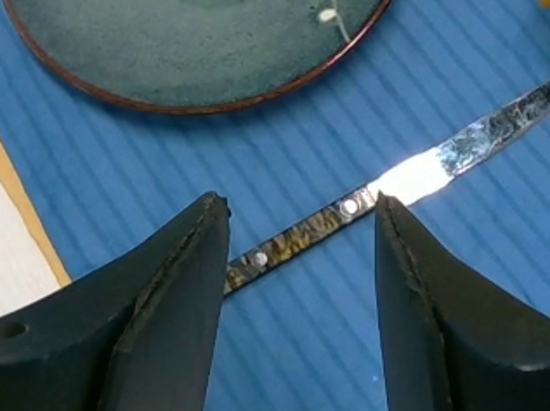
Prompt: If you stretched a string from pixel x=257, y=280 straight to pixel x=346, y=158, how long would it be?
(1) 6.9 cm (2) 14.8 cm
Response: (1) 6.9 cm

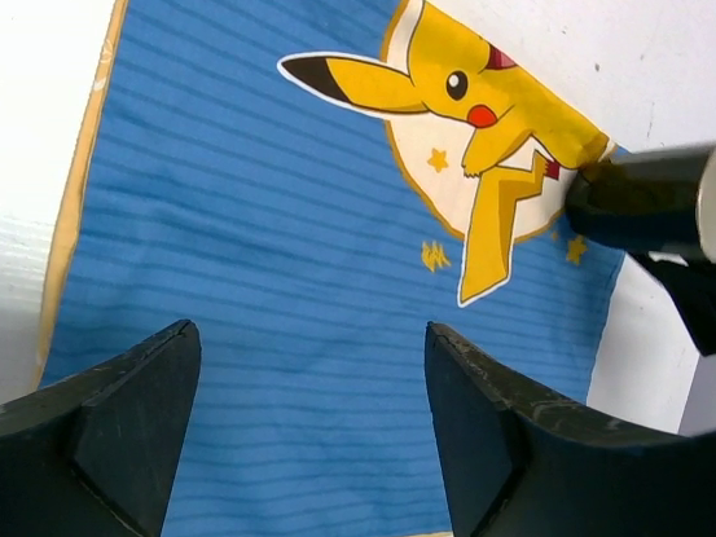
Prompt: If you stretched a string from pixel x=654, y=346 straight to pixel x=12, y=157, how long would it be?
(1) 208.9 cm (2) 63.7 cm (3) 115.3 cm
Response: (2) 63.7 cm

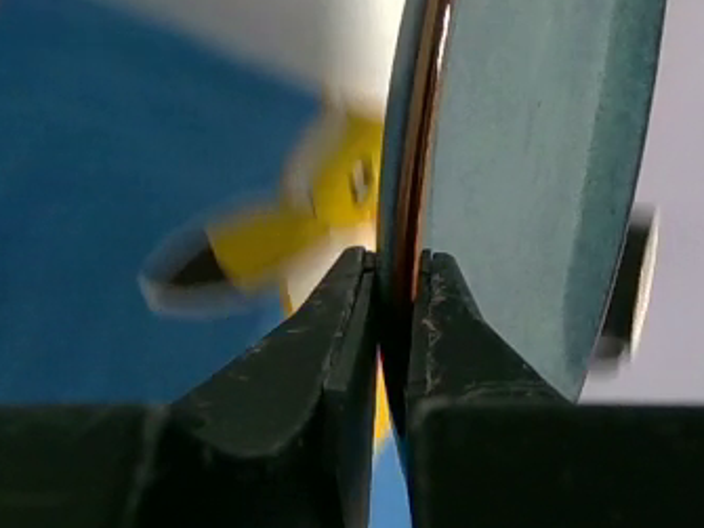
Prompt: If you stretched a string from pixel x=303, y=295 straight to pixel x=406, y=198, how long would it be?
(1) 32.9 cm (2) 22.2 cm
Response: (2) 22.2 cm

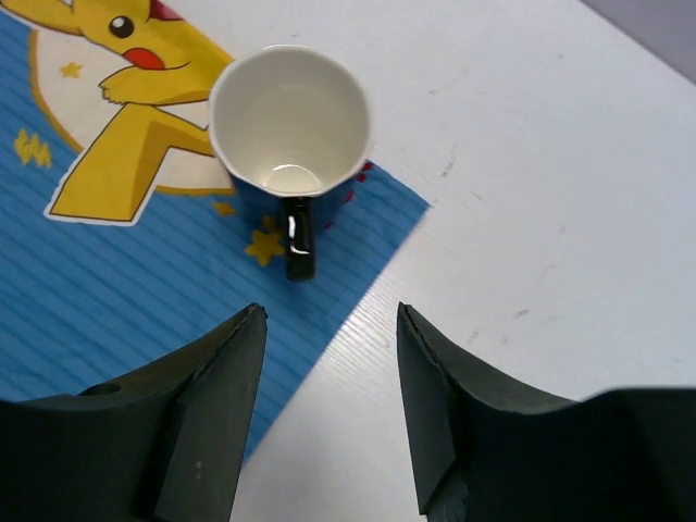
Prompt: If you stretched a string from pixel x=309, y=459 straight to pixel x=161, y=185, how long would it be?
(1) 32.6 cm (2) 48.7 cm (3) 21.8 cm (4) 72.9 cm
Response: (3) 21.8 cm

